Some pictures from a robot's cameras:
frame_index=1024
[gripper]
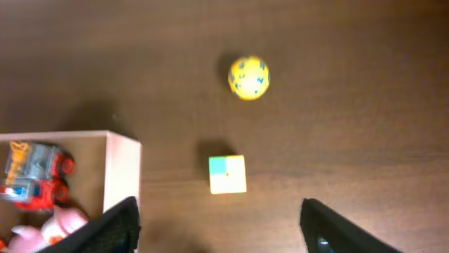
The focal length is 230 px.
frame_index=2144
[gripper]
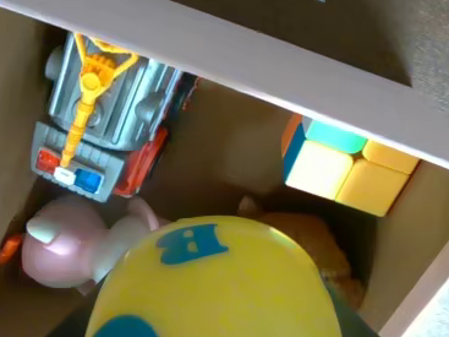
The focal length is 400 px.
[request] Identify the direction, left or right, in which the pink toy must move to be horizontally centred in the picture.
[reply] Right.
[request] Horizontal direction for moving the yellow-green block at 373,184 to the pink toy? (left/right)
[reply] Left.
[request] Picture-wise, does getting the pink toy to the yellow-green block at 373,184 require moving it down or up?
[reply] Up.
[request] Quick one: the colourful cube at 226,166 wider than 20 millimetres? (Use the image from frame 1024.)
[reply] Yes.
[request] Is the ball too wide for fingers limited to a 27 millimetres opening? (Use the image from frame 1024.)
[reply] Yes.
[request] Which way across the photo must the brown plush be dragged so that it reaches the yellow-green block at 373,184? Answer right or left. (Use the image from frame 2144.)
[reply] Right.
